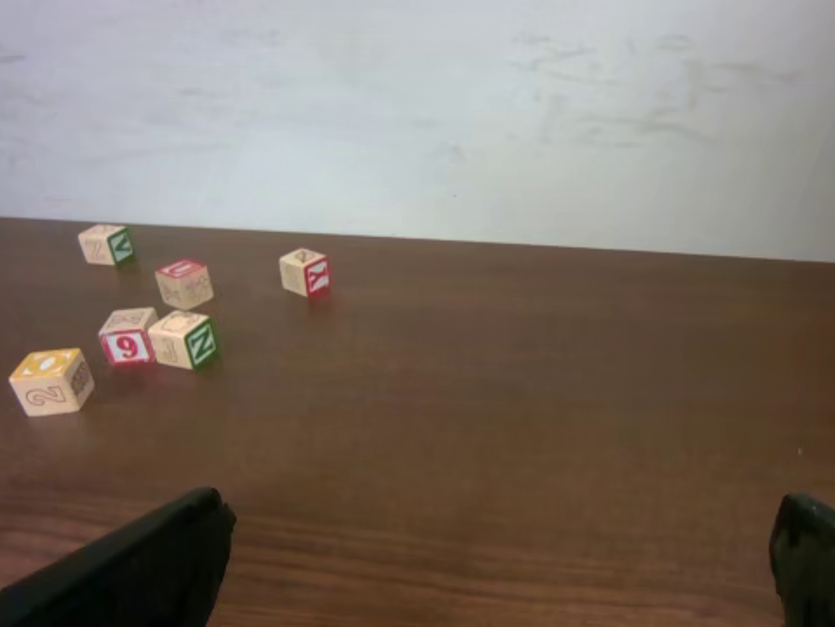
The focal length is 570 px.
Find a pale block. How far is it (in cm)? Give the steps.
Location: (53, 377)
Endpoints: (47, 350), (55, 414)
Size in the image = √((55 - 47)² + (414 - 350)²) = 64 px
Physical size ≈ 4.2 cm
Distance from the camera = focal length × physical size / size in the image = 570 × 4.2 / 64 = 37.4 cm
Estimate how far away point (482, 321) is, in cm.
48.3
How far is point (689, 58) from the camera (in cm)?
52.2
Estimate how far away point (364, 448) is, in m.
0.345
